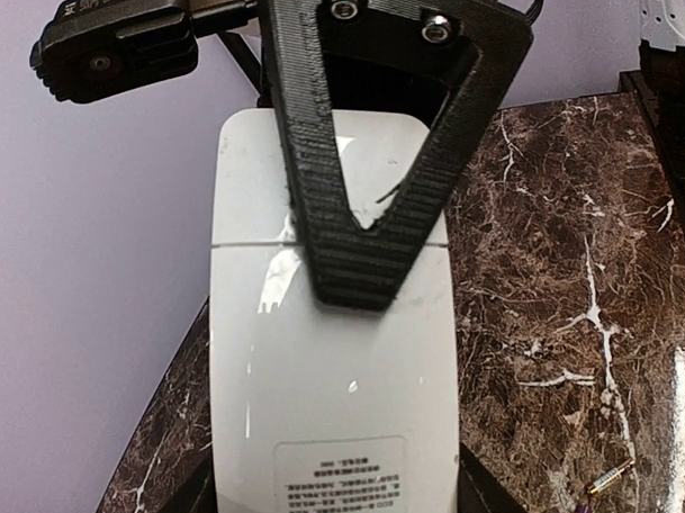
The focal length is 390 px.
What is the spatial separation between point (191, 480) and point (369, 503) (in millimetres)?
40

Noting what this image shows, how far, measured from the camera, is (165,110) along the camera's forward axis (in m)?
0.632

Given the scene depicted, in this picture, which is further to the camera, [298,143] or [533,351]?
[533,351]

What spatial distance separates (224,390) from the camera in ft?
0.241

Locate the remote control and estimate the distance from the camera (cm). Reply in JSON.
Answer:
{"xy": [330, 395], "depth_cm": 7.6}

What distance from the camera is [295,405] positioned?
7.4cm

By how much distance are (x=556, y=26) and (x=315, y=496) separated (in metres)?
0.729

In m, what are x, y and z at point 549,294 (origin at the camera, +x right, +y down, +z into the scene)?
(0.210, 0.038, 0.353)

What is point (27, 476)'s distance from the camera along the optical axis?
37.5cm

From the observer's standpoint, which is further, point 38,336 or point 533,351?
point 38,336

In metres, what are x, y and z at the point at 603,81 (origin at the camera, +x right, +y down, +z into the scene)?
(0.478, -0.319, 0.544)

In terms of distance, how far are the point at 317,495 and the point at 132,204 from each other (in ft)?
2.076

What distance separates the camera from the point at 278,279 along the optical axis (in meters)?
0.081

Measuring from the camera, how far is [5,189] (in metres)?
0.402

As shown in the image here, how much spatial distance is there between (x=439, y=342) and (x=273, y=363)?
0.036 metres

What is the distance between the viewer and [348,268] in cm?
7.4

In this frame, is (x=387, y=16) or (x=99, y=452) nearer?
(x=387, y=16)

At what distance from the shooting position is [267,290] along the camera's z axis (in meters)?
0.080
